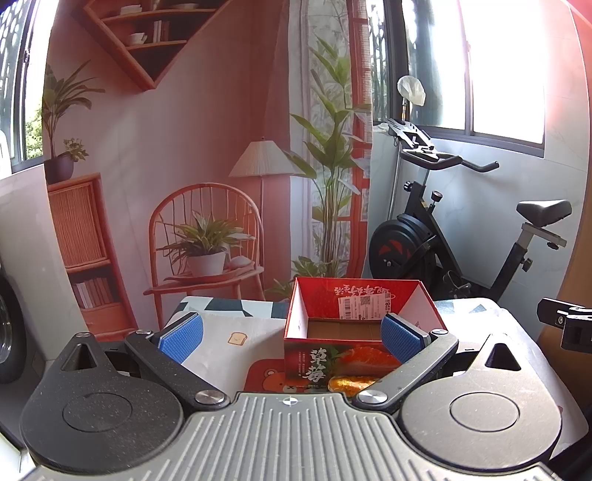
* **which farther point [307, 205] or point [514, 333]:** point [307, 205]
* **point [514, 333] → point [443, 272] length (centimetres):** 62
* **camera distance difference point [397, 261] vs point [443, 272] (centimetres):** 24
